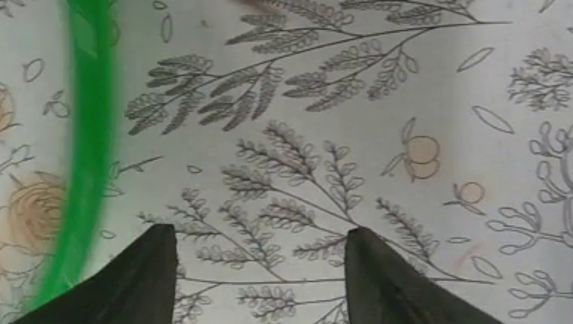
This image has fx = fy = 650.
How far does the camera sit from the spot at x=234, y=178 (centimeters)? 19.9
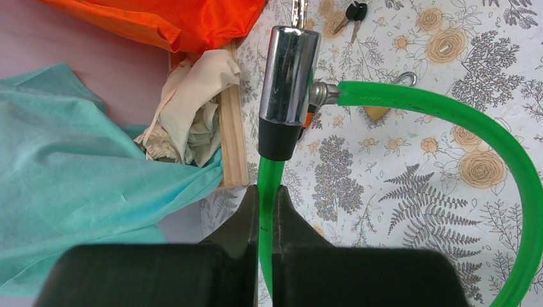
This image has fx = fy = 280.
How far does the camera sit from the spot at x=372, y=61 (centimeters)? 38.2
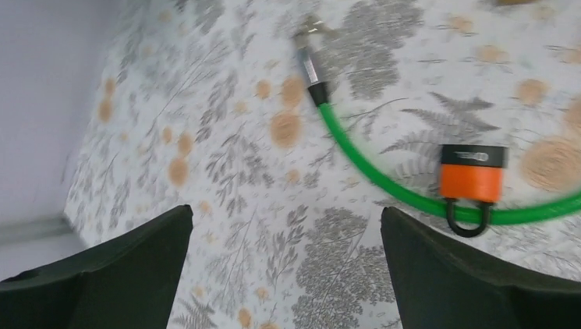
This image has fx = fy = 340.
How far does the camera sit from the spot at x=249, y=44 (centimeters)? 39.0
